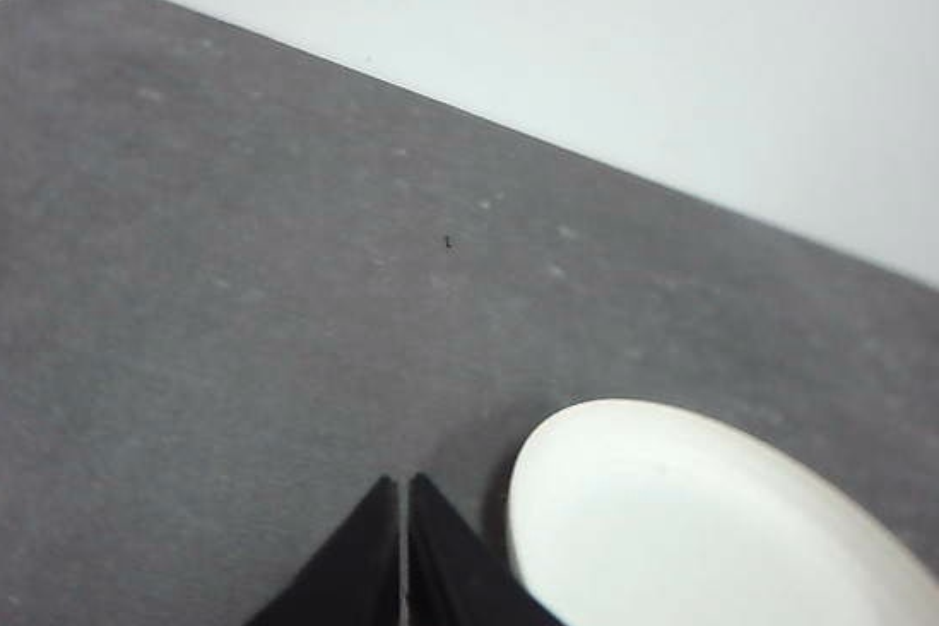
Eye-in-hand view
Where is the white plate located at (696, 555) left-right relative to the gripper fingers, and how far? I need it in cm.
Answer:
right 12.0 cm
From the hand camera, give the white plate's vertical offset from the gripper centerline. I need it in cm.
Answer:
down 13.7 cm
In the approach direction, what's the distance between the fingertips and the white plate? I need it in cm.
Answer:
16.3 cm
